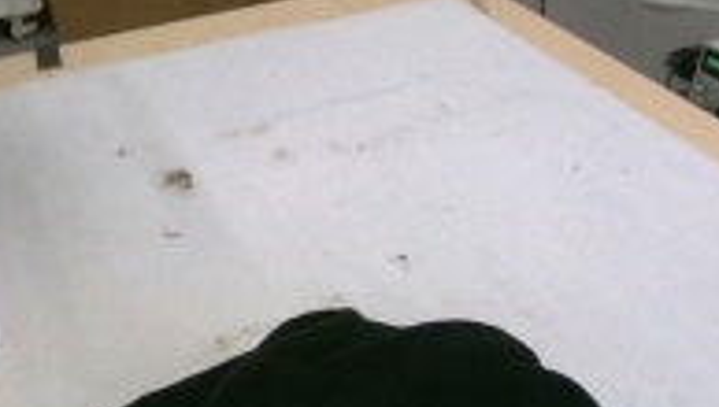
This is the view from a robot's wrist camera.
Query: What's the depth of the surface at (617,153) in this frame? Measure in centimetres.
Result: 57.0 cm or so.
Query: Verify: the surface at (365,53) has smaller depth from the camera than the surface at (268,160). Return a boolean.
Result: False
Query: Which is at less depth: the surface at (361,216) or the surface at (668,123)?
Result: The surface at (361,216) is closer to the camera.
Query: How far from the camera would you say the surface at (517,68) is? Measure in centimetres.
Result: Roughly 66.4 cm from the viewpoint.
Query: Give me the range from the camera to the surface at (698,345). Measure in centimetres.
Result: Its depth is about 42.7 cm.
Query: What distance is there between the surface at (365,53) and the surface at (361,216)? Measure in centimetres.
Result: About 22.2 cm, straight-line.
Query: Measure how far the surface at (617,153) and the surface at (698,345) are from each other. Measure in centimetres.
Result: Estimated: 17.8 cm.
